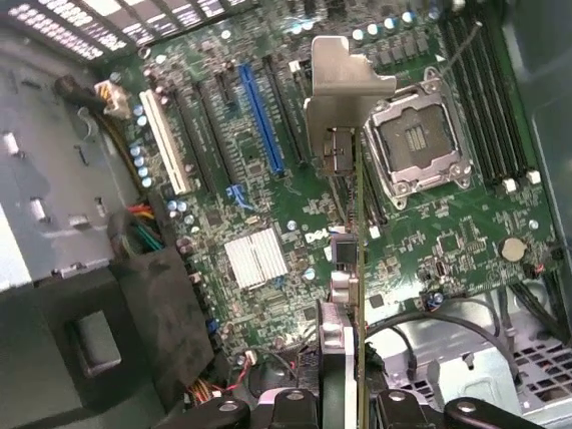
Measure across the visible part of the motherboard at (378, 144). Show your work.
True size ≈ 30.8 cm
Edge pixels: (162, 204), (519, 106)
Size in the image = √((519 − 162)² + (204 − 106)²) = 370 px
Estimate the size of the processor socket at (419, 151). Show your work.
True size ≈ 8.2 cm
Edge pixels: (400, 90), (431, 186)
Size in the image = √((431 − 400)² + (186 − 90)²) = 101 px
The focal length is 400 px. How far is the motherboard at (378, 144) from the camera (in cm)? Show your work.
Depth = focal length × true size ÷ size in the image = 400 × 30.8 ÷ 370 = 33.3 cm
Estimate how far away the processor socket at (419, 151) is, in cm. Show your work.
Depth = focal length × true size ÷ size in the image = 400 × 8.2 ÷ 101 = 32.5 cm
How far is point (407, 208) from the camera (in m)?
0.333
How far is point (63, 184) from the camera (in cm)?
24.8
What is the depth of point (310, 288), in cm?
34.4
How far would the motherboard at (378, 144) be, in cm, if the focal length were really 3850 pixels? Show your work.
Depth = focal length × true size ÷ size in the image = 3850 × 30.8 ÷ 370 = 320.5 cm
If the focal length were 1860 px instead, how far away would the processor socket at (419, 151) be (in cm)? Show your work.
Depth = focal length × true size ÷ size in the image = 1860 × 8.2 ÷ 101 = 151.0 cm
